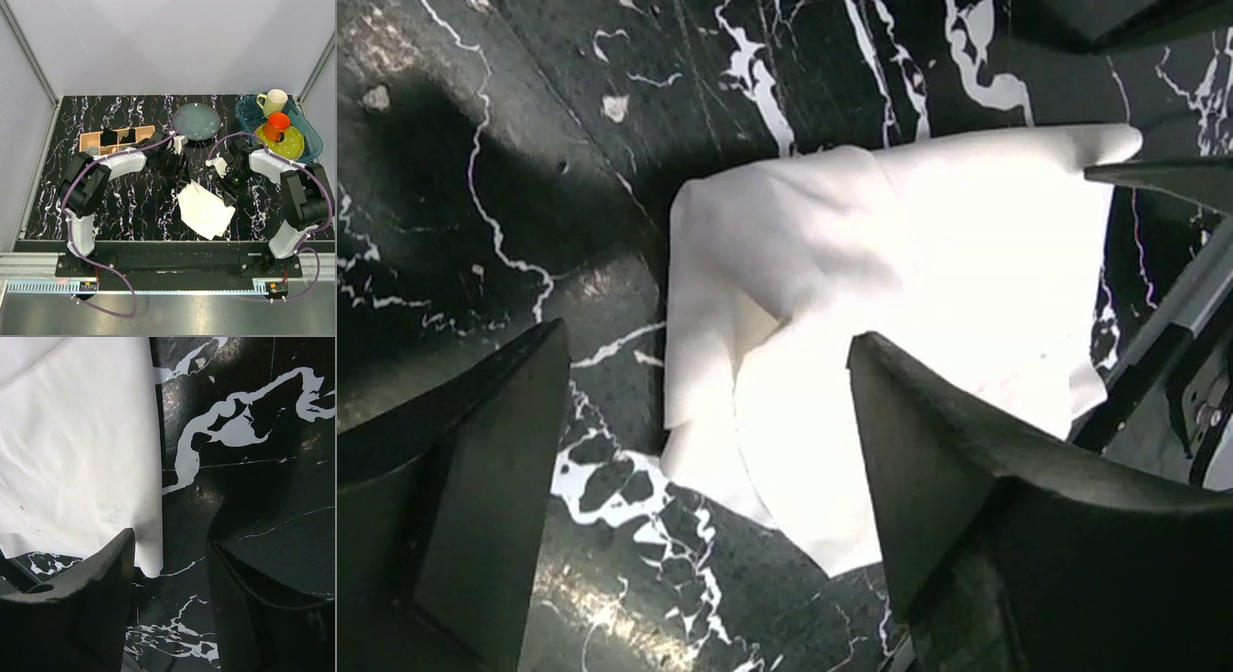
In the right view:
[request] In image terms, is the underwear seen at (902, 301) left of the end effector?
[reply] No.
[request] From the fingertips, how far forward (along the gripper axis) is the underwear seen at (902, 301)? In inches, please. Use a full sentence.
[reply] Measured along the approach axis, the fingertips are short of the underwear seen at (902, 301) by 1.5 in.
